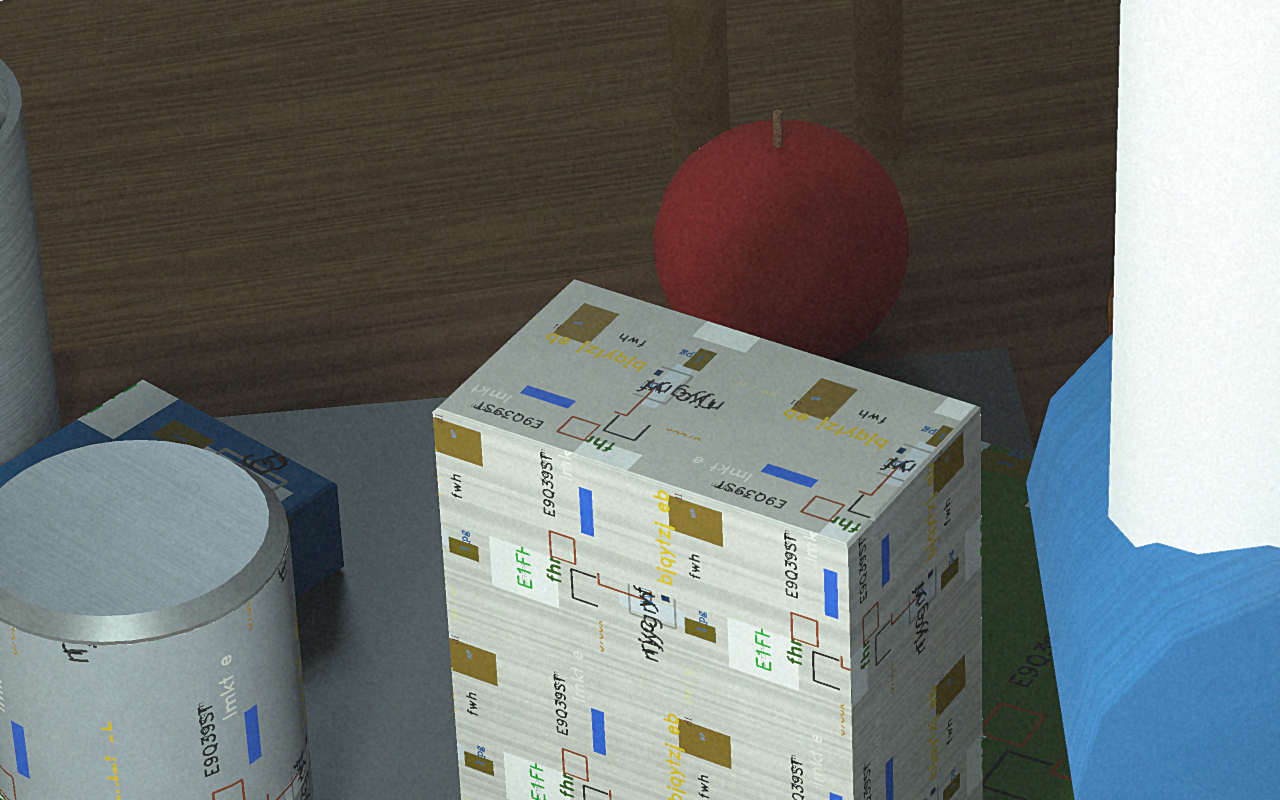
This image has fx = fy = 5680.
<question>Please determine how far apart the surface at (182, 601) and the surface at (1094, 52) are. Answer in meters. Roughly is fine.</question>
<answer>~2.0 m</answer>
<question>Along the viewing direction, how far away is the surface at (374, 193), in meters? Roughly is fine.</question>
<answer>~3.1 m</answer>
<question>What is the depth value of the surface at (733, 546), in meters? Roughly is fine.</question>
<answer>~1.2 m</answer>
<question>How much more distant than the surface at (182, 601) is the surface at (655, 80), in meters? Roughly is fine.</question>
<answer>~2.0 m</answer>
<question>What depth would a depth sensor at the camera report for the surface at (816, 149), in meters? Roughly is fine.</question>
<answer>~1.5 m</answer>
<question>Is the surface at (1094, 52) more distant from the camera than 7 m?</question>
<answer>No</answer>
<question>Say the depth of the surface at (37, 188). Answer in meters. Roughly is fine.</question>
<answer>~3.1 m</answer>
